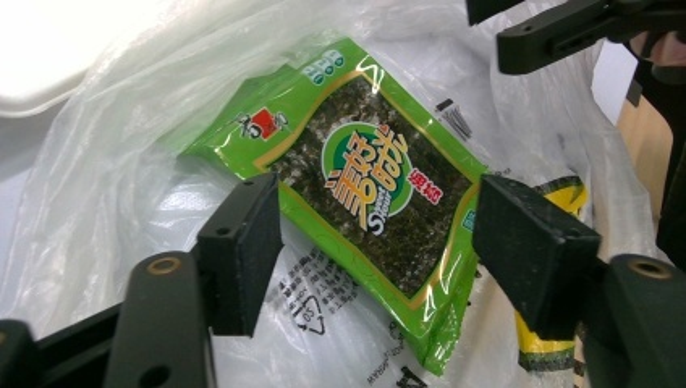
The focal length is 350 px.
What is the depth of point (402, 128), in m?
0.187
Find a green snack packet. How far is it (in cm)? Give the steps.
Pixel: (322, 123)
Edge pixels: (252, 79), (471, 278)
Size in pixels = √((471 - 252)² + (278 - 79)²) = 296 px
Physical size ≈ 14.3 cm
Distance from the camera = focal length × physical size / size in pixels = 350 × 14.3 / 296 = 16.9 cm
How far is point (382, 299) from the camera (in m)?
0.149
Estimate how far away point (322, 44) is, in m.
0.190
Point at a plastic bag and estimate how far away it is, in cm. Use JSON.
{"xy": [120, 201], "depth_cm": 14.0}
